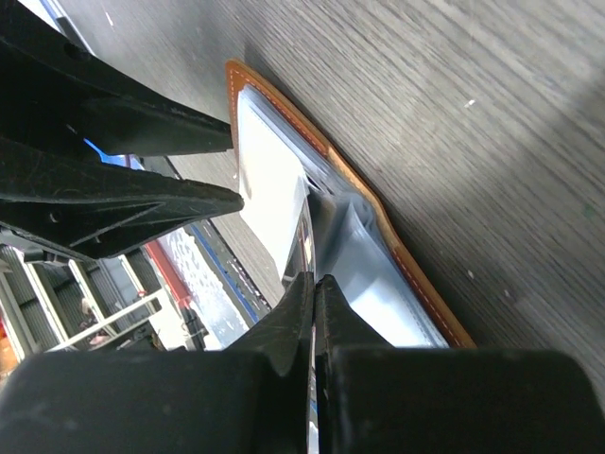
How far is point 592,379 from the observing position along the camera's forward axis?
9.9cm

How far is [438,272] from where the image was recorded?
0.131 metres

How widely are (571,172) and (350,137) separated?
7.1 centimetres

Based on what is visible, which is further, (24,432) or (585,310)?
(585,310)

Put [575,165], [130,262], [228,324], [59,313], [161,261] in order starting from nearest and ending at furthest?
[575,165]
[228,324]
[161,261]
[59,313]
[130,262]

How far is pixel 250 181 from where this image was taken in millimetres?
205

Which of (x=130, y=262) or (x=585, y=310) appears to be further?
(x=130, y=262)

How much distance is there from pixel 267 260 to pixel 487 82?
216 mm

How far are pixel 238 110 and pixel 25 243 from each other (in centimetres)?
10.9

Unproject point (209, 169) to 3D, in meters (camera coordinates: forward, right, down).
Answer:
(0.298, -0.066, -0.041)

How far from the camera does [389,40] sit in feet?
0.339

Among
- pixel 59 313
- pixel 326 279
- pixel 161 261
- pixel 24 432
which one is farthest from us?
pixel 59 313

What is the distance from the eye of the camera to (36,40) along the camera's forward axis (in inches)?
6.22

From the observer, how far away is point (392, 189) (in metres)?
0.131

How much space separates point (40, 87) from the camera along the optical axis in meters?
0.170

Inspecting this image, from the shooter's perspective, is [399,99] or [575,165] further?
[399,99]

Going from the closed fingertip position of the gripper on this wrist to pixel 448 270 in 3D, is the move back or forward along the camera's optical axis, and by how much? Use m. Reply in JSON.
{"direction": "back", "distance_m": 0.023}

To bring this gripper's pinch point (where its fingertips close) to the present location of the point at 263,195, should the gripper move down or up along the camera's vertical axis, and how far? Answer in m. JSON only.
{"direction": "up", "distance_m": 0.035}

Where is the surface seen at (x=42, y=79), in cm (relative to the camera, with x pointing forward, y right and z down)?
(16.6, -10.2, -5.8)

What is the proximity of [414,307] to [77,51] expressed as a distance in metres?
0.165

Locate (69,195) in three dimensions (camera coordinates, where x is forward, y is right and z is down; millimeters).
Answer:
(153, -85, -12)

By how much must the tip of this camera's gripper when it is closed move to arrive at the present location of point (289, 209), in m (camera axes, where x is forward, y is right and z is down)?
(0.029, -0.010, -0.027)

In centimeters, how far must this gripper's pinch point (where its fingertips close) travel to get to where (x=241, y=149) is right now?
8.0

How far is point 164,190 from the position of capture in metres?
0.177

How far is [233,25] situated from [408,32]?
9.6 cm

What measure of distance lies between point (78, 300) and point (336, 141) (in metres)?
4.217

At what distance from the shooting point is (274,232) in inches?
8.23
